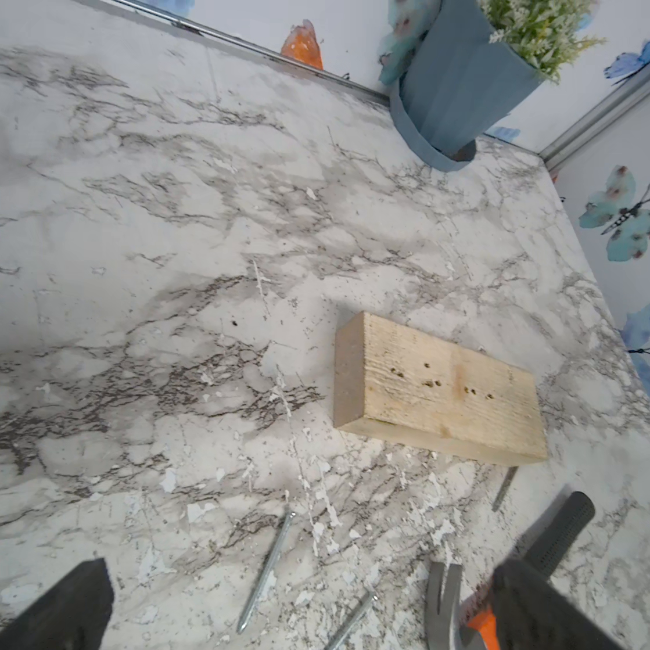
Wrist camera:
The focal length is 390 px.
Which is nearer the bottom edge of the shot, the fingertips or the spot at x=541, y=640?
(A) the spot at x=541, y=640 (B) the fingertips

(A) the spot at x=541, y=640

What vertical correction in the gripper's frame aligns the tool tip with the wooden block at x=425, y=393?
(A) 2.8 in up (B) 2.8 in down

(B) 2.8 in down

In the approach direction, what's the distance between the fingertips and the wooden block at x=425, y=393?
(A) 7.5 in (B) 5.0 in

(A) 7.5 in

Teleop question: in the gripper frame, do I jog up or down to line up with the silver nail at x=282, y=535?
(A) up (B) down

(B) down

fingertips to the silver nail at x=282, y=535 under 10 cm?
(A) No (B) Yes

(A) No

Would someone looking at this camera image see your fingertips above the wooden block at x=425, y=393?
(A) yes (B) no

(B) no

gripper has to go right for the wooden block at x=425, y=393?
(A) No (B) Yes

(B) Yes

